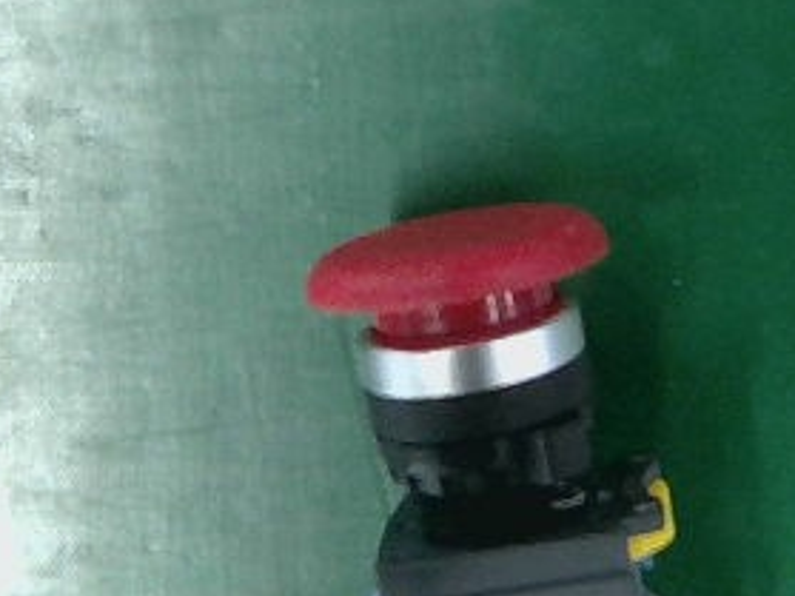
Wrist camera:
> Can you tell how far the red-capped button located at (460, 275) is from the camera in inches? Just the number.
7
